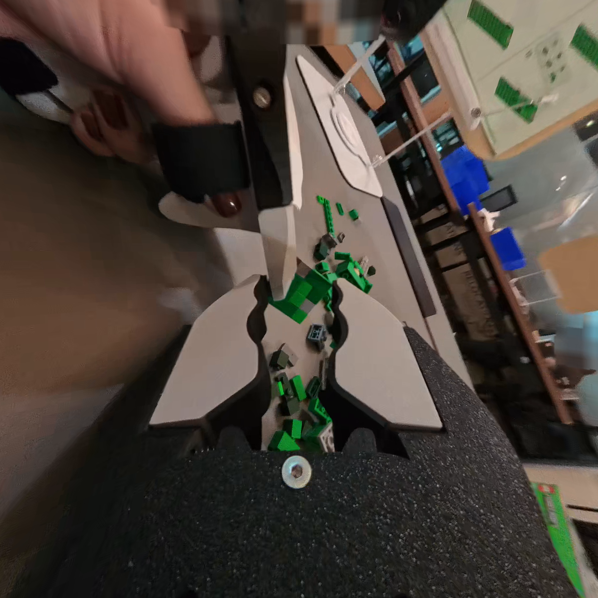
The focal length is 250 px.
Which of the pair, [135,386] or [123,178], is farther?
[123,178]

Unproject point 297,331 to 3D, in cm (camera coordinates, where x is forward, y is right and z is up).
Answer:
(19.4, -0.1, -2.5)

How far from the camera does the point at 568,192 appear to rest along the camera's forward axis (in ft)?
8.904

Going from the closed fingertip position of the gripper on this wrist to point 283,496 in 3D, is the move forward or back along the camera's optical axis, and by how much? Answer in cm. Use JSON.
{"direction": "back", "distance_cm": 9.7}

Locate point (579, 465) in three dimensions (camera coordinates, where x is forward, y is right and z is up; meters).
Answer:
(2.687, 3.004, -1.786)

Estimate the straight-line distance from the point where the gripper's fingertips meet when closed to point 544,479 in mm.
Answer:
4502

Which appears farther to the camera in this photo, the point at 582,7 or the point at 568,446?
the point at 568,446

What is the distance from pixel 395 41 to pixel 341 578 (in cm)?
20.6

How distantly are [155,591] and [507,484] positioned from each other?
0.215ft

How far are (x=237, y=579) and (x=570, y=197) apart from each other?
13.531 ft

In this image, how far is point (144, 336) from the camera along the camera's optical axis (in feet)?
0.383

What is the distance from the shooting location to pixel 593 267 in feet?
3.767

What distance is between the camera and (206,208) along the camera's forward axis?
0.115 m

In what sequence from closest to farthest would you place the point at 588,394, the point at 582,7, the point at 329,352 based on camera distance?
the point at 329,352
the point at 582,7
the point at 588,394

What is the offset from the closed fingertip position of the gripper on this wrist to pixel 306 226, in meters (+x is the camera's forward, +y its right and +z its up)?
(0.109, 0.007, 0.064)

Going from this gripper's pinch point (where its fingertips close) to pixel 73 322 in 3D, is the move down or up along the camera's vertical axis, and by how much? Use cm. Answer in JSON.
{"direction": "down", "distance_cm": 1.9}

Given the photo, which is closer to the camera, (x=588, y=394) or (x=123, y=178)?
(x=123, y=178)

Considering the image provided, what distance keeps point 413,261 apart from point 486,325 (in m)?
3.474

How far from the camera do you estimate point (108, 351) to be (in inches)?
4.13

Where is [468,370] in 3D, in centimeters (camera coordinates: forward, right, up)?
(353.1, 239.1, -100.1)

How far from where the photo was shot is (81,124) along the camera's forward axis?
103mm

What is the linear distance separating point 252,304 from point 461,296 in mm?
4082

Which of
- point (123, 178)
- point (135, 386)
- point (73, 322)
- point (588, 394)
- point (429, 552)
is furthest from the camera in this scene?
point (588, 394)

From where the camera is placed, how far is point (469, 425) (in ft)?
0.202

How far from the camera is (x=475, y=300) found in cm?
338.5

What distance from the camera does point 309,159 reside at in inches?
12.07

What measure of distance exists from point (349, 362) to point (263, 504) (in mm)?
44
